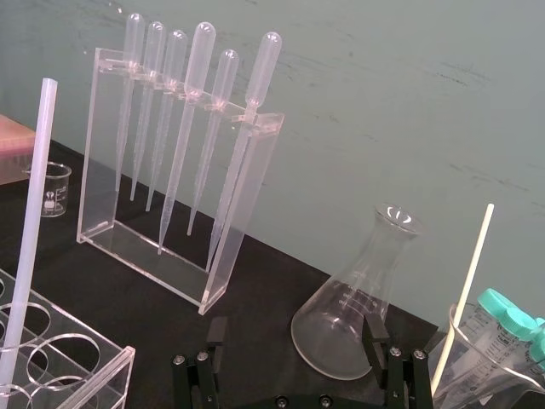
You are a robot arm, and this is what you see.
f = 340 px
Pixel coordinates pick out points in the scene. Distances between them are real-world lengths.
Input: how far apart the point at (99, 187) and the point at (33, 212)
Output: 15.5 centimeters
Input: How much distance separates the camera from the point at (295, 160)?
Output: 65.7 centimeters
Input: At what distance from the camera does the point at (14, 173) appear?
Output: 38.5 centimeters
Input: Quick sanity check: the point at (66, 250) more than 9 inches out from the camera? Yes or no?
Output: yes
